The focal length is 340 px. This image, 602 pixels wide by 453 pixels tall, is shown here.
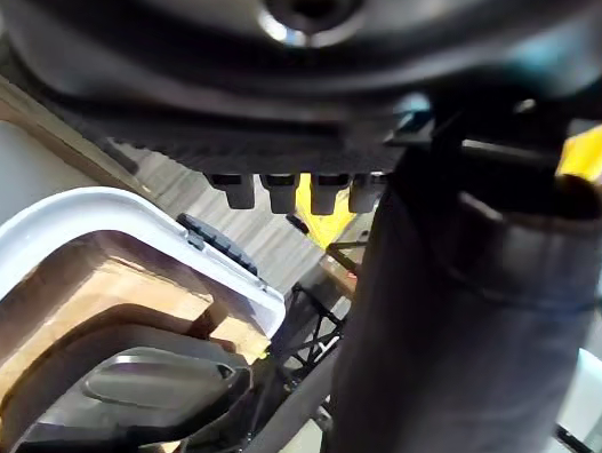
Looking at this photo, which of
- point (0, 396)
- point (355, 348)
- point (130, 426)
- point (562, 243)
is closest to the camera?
point (562, 243)

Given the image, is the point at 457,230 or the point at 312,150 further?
the point at 312,150

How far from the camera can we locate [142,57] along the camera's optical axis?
0.154 ft

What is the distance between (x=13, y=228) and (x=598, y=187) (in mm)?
267

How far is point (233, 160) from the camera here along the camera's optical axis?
72 millimetres

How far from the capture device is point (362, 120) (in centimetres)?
5.5

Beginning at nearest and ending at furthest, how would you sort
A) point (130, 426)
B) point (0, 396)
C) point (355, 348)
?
point (355, 348)
point (0, 396)
point (130, 426)

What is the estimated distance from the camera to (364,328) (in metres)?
0.062

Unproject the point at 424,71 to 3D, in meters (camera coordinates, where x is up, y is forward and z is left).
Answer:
(0.021, 0.048, -0.017)

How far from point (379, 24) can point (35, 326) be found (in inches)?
11.34

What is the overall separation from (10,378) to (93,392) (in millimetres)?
60

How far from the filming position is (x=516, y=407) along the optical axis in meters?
0.050

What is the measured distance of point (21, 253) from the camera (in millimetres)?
211

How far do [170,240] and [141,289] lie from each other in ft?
0.158

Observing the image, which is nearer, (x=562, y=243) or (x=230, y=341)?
(x=562, y=243)

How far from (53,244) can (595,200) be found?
264 millimetres

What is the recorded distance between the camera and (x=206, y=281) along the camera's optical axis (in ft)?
1.211

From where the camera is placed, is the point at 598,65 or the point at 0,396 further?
the point at 0,396

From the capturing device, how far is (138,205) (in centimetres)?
27.0

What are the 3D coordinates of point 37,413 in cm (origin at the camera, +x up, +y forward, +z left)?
(-13.2, 23.2, 18.7)

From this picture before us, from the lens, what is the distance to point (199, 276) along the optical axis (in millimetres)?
360

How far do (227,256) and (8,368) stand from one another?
223 millimetres

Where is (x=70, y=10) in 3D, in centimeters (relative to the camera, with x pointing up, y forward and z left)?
(2.6, 4.3, 2.8)
